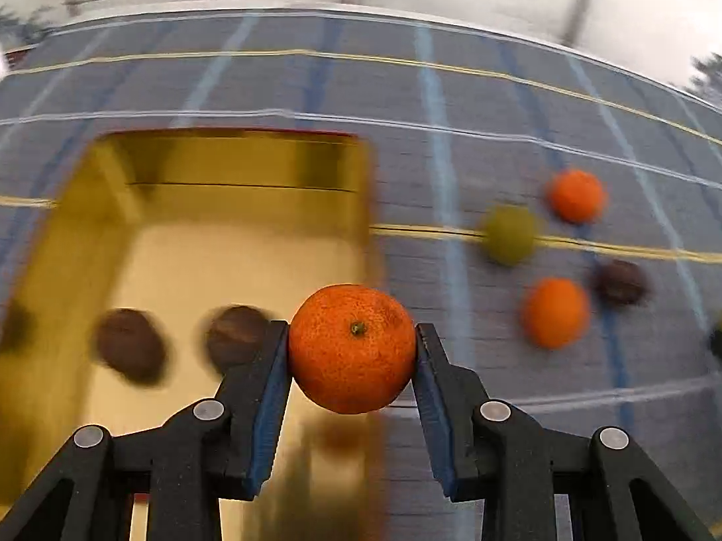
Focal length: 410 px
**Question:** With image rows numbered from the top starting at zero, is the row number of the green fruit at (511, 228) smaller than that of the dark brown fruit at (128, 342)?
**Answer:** yes

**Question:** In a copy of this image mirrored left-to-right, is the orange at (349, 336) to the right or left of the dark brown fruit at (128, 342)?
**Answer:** left

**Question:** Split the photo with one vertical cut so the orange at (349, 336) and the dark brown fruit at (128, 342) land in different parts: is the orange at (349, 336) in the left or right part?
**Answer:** right

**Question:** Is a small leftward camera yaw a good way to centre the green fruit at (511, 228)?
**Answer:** no

